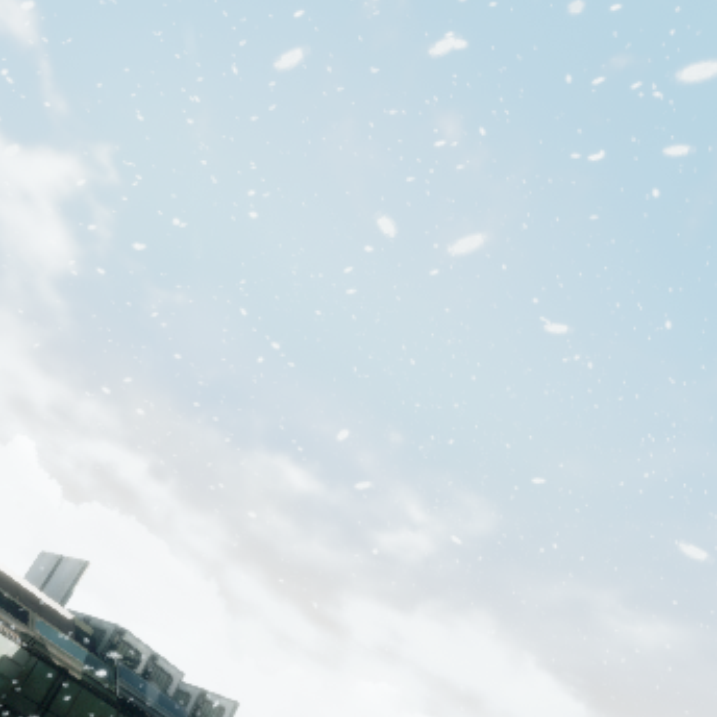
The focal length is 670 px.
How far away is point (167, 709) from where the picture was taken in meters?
18.9

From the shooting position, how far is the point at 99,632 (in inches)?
800

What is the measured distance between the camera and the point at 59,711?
15975 mm

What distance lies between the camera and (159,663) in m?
21.2

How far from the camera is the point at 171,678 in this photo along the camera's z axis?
2160cm

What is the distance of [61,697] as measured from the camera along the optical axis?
16.1 m

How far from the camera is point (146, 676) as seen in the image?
816 inches
